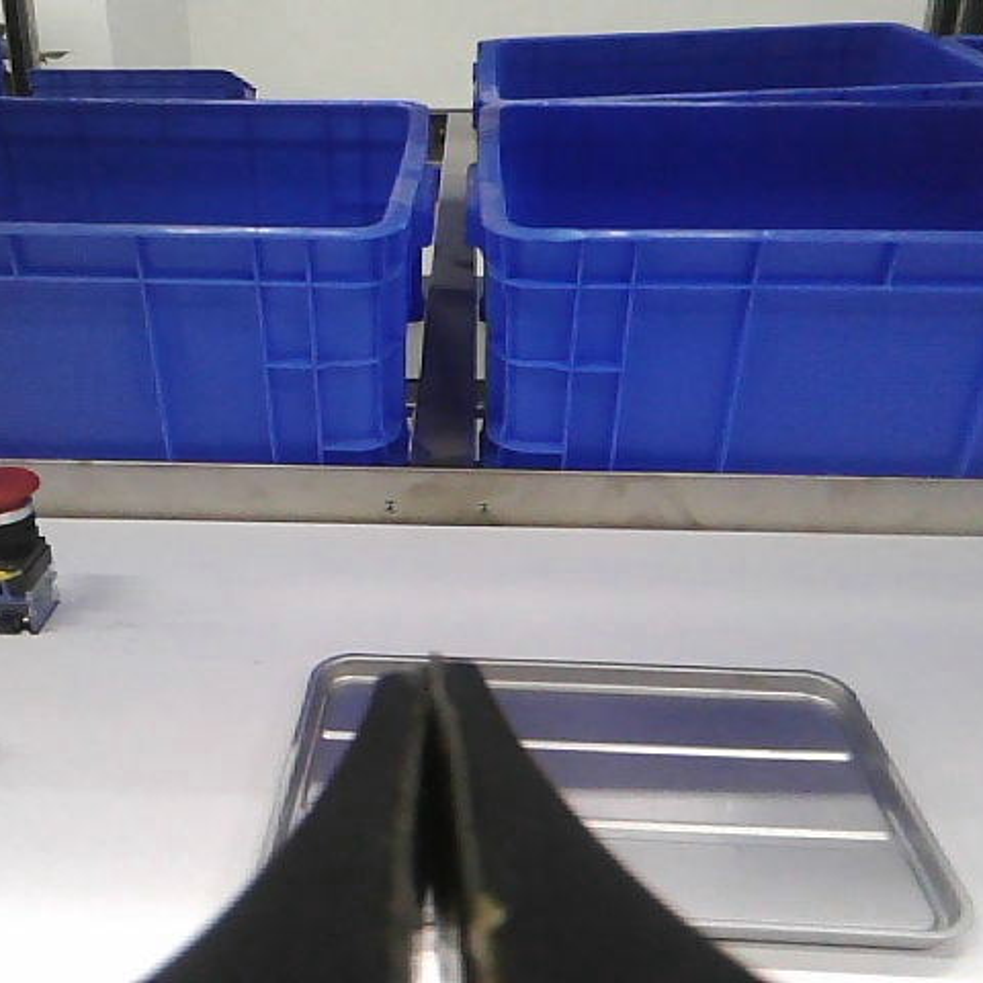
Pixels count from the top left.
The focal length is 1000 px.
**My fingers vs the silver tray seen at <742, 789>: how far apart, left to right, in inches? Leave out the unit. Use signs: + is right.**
+4.8

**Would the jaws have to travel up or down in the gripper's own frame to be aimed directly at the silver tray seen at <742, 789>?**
down

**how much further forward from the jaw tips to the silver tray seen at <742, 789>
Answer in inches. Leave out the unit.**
8.4

